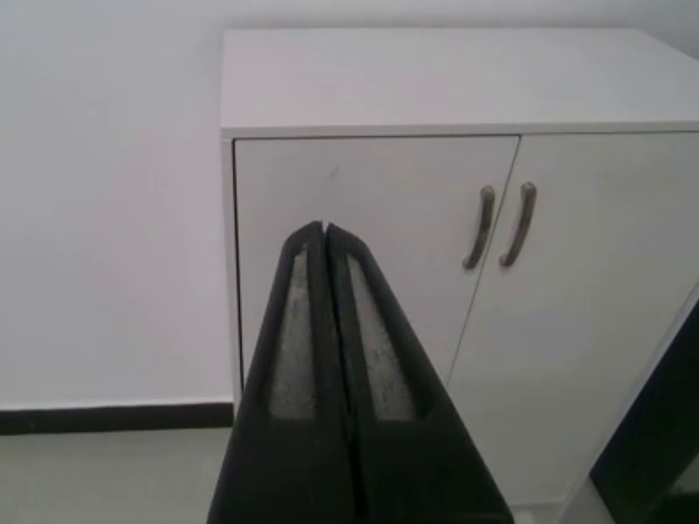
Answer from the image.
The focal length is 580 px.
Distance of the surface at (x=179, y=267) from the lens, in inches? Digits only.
38.4
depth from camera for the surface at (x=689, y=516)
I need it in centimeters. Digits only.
120.3
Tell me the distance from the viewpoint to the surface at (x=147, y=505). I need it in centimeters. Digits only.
109.6
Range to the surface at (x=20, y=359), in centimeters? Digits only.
104.4
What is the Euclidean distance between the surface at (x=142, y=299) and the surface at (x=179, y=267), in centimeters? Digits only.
10.2
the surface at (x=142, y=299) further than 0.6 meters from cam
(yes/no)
Yes.
